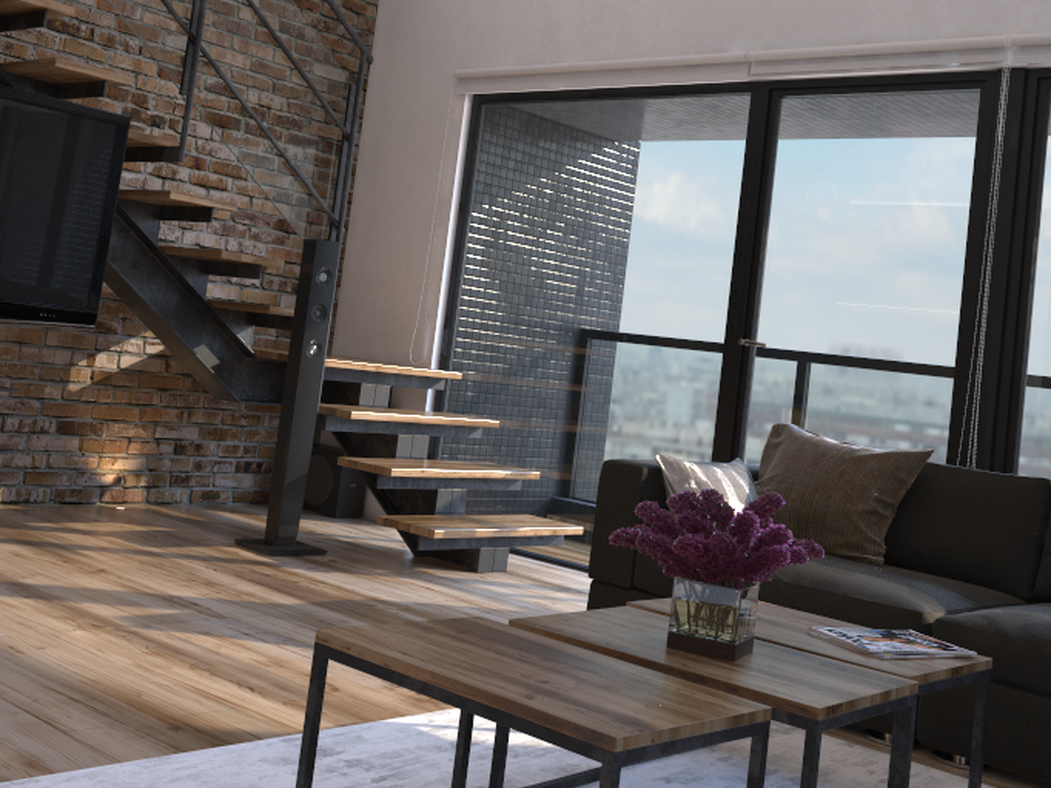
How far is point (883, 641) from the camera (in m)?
2.823
